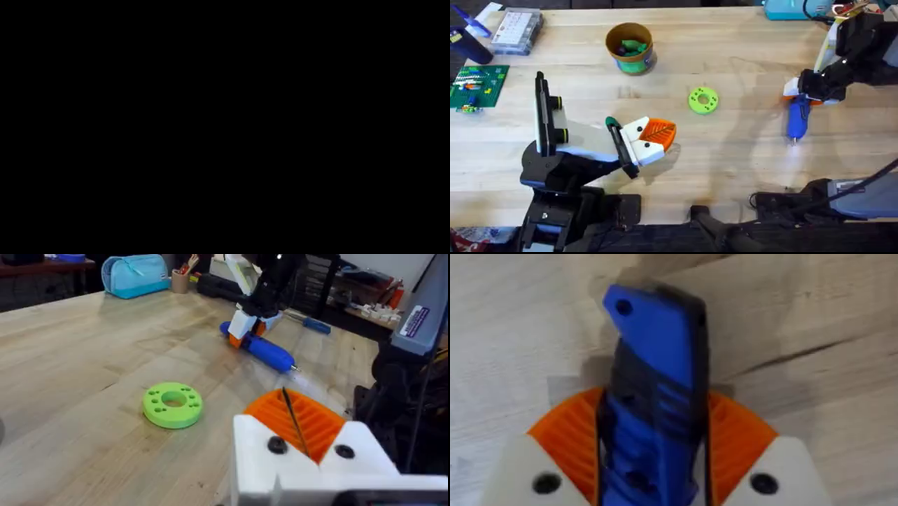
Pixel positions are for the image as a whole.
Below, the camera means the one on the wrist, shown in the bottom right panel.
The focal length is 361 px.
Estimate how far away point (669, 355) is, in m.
0.163
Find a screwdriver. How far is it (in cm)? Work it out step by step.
Position in the image: (656, 348)
Edge pixels: (605, 404), (707, 406)
Span in pixels = √((707 - 605)² + (406 - 404)²) = 102 px
Actual span ≈ 4.9 cm
Distance from the camera = focal length · actual span / span in pixels = 361 · 4.9 / 102 = 17.3 cm
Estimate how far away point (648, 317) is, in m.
0.162
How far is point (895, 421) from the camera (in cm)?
20.8
